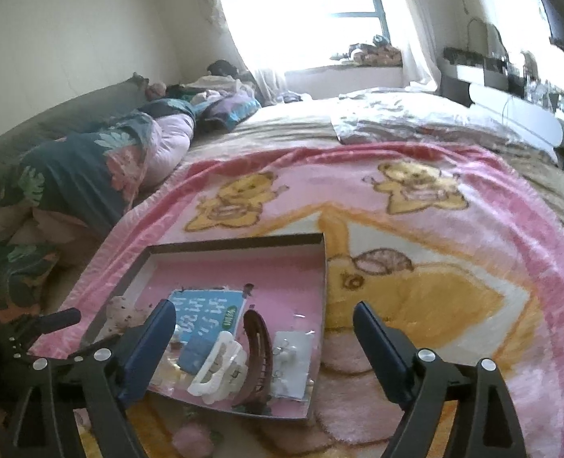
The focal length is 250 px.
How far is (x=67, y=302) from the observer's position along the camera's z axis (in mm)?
346

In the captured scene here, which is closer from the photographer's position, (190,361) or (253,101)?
(190,361)

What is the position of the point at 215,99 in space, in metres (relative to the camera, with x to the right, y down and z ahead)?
(-0.381, -0.772, 1.289)

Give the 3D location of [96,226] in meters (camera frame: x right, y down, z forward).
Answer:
(-0.418, -0.010, 0.446)

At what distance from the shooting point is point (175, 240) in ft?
1.47

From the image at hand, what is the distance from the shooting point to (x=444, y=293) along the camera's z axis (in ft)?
0.78

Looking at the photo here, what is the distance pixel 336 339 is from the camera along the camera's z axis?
0.23m

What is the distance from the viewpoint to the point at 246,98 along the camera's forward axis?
1.41 meters

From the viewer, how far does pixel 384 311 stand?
246 mm

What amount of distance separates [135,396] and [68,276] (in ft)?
2.09

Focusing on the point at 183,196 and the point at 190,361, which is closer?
the point at 190,361

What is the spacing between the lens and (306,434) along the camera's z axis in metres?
0.16

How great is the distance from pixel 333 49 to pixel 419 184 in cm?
268.9

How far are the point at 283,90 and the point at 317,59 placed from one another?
0.61m

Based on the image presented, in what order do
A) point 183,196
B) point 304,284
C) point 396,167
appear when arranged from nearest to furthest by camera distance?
point 304,284, point 396,167, point 183,196

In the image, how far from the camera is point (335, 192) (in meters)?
0.46

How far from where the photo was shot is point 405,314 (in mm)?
234

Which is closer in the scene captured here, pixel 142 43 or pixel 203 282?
pixel 203 282

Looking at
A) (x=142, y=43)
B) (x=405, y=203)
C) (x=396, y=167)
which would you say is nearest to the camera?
(x=405, y=203)

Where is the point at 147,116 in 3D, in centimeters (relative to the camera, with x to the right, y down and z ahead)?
(-43.9, -38.1, 67.4)

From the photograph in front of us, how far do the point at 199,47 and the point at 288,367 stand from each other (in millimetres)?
3070

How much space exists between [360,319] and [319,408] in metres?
0.14

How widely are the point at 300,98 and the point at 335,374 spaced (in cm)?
247.2
